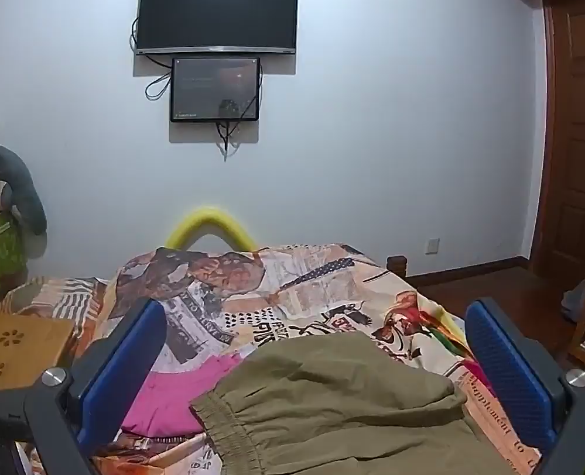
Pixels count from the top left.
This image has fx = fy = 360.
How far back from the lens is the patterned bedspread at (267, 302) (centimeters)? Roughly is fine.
It's 88 cm away.
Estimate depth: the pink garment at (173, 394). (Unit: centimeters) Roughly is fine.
59 cm.
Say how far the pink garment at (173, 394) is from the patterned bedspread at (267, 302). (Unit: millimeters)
About 358 mm apart.
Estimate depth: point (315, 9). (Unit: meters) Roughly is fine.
It's about 1.48 m away.
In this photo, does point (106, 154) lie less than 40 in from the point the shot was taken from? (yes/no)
No.
